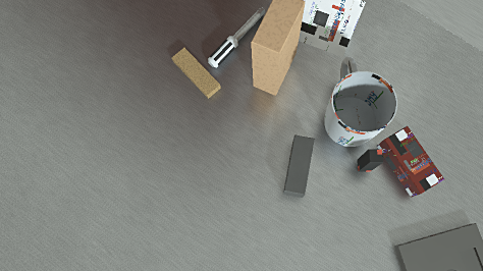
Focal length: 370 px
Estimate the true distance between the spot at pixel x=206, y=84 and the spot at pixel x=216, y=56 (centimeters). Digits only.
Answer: 4
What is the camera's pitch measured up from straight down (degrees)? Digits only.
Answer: 18
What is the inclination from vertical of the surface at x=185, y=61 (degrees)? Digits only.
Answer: 89
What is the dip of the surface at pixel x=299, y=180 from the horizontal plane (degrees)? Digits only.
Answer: 0
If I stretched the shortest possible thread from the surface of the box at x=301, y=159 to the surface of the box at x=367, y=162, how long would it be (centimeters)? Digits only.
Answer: 6
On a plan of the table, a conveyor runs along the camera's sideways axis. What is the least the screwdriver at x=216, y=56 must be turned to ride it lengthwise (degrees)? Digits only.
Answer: 49
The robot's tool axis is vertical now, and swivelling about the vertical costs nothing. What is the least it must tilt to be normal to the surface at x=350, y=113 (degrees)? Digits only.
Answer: 0
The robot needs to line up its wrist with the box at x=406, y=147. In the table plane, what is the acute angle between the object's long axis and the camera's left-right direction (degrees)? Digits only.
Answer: 60
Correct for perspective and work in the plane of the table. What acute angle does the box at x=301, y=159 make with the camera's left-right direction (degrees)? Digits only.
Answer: 78
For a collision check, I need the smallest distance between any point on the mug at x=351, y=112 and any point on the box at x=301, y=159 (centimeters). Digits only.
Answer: 2
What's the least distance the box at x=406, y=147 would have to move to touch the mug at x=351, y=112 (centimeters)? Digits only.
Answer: 1
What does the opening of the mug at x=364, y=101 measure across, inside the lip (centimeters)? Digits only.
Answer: 7
